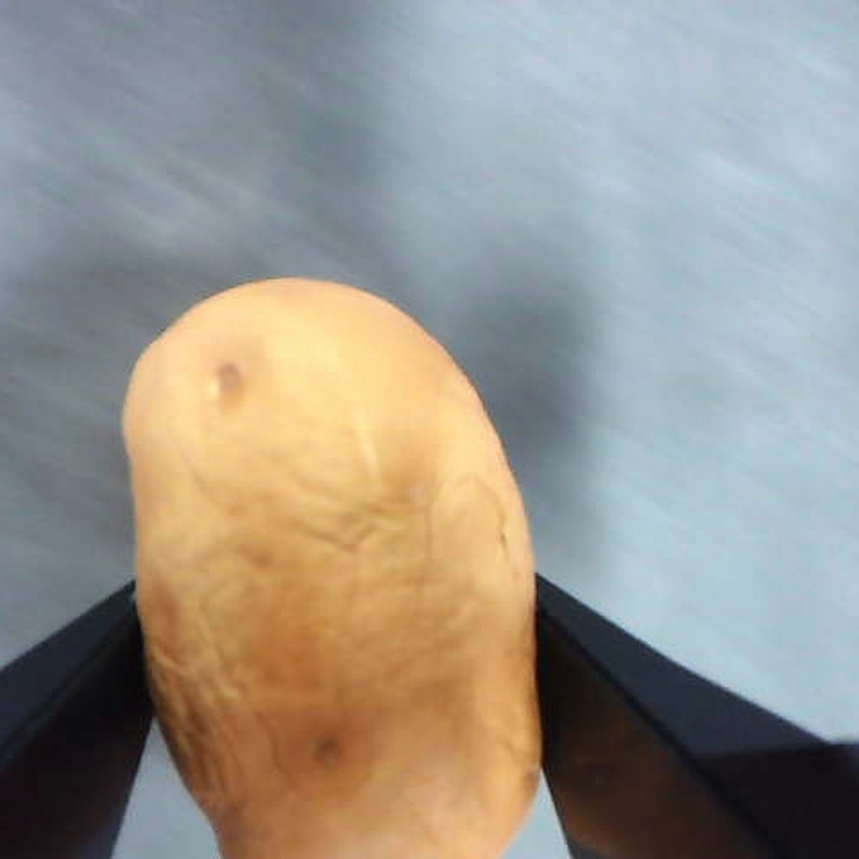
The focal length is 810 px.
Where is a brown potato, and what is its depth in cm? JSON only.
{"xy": [337, 564], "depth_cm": 9.1}
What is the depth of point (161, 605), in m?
0.098
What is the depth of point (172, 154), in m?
0.159
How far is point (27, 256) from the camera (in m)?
0.155
